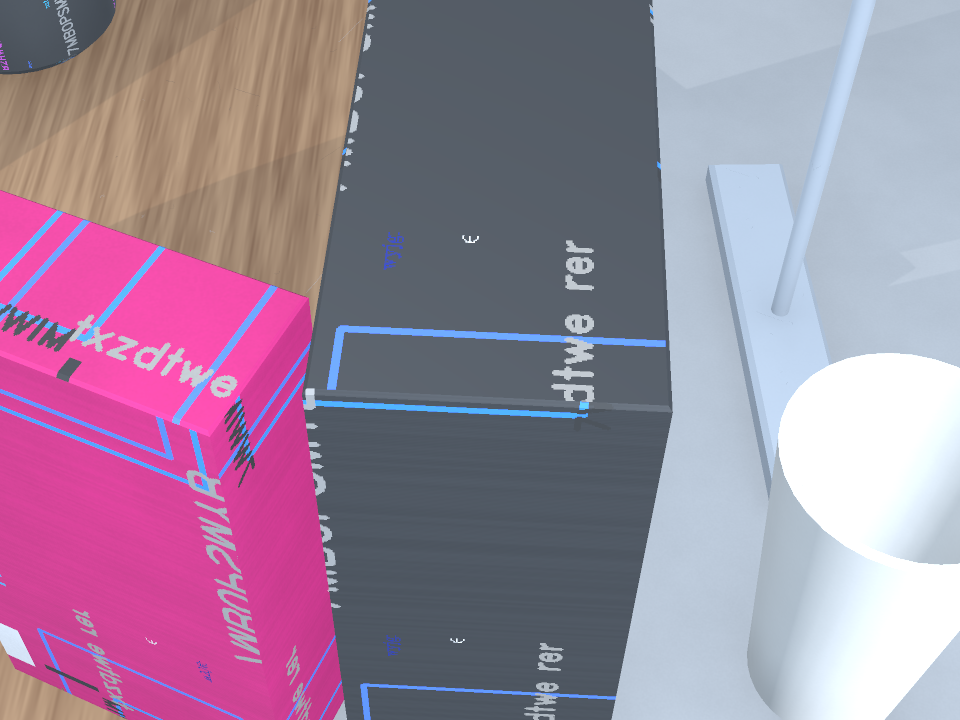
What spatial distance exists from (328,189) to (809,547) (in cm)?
28.3

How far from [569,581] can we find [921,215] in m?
0.333

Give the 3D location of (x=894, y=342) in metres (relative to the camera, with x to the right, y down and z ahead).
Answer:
(0.153, -0.006, 0.509)

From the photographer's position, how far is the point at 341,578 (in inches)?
11.09

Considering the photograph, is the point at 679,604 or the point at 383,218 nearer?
the point at 383,218

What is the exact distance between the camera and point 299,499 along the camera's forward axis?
319mm

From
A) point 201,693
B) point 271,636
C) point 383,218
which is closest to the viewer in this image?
point 383,218

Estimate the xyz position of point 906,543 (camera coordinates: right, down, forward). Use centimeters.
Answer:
(12.4, 5.3, 40.1)

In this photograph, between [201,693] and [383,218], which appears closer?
[383,218]

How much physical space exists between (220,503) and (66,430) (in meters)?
0.036

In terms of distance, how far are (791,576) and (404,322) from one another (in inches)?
6.19

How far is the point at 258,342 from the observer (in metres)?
0.275

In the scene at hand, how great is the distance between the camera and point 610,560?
0.271 meters

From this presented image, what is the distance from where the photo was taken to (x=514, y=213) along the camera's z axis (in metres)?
0.263

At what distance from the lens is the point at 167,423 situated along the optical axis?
264mm

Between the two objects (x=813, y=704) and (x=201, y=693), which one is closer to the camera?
(x=201, y=693)

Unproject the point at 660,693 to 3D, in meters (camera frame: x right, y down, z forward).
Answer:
(0.055, 0.101, 0.418)

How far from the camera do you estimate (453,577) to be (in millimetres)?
279

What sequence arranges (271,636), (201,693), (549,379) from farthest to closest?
1. (201,693)
2. (271,636)
3. (549,379)

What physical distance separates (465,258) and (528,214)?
0.017 metres

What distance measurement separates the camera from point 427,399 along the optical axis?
23.5 cm

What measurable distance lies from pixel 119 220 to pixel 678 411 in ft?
0.756

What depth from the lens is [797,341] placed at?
49.2 cm
